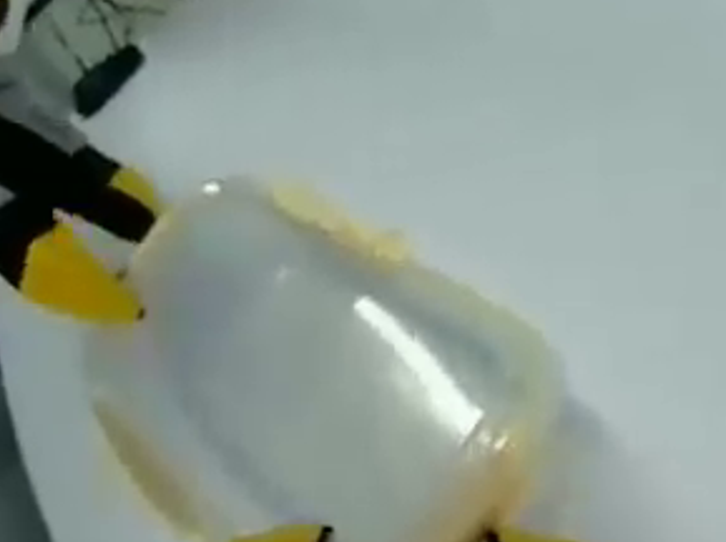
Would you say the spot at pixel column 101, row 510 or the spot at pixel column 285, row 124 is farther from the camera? The spot at pixel column 285, row 124.
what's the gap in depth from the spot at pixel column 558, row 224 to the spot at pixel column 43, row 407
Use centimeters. 10 centimetres.
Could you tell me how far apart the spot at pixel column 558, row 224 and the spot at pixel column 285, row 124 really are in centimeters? 20 centimetres.
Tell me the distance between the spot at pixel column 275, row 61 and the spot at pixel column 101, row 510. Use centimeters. 34 centimetres.
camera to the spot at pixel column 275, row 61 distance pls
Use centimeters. 39 centimetres.
